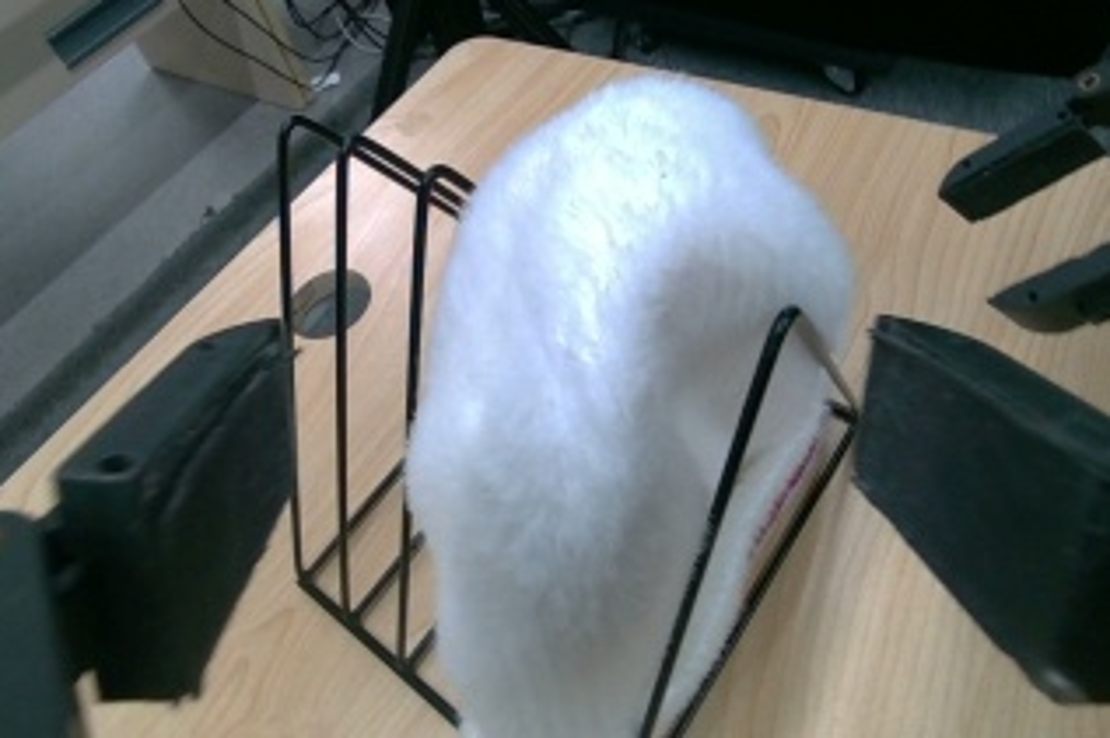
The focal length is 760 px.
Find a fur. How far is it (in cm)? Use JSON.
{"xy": [639, 243], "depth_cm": 12.6}
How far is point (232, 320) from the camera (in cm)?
43.4
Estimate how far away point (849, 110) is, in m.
0.430
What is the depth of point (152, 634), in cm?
6.9
